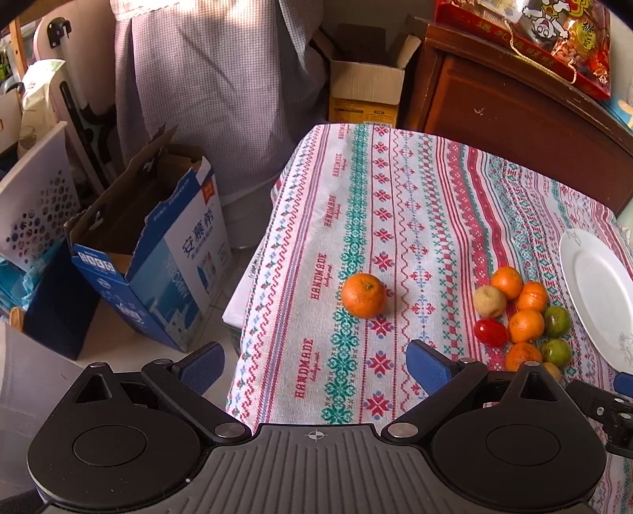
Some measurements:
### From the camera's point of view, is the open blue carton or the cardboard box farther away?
cardboard box

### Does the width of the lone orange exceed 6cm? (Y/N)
N

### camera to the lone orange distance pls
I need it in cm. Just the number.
18.9

